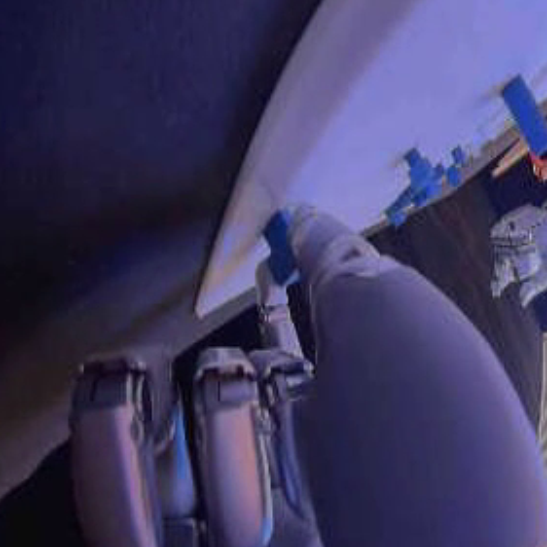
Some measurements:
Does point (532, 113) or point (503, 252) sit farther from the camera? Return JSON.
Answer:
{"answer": "point (503, 252)"}
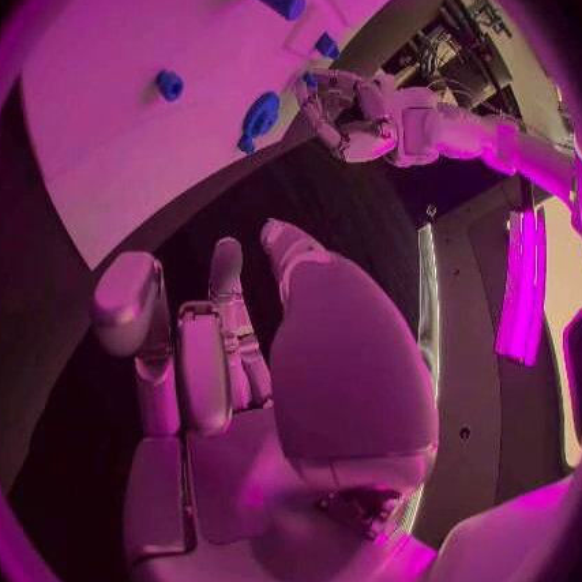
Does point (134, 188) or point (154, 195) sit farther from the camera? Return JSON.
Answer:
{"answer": "point (154, 195)"}
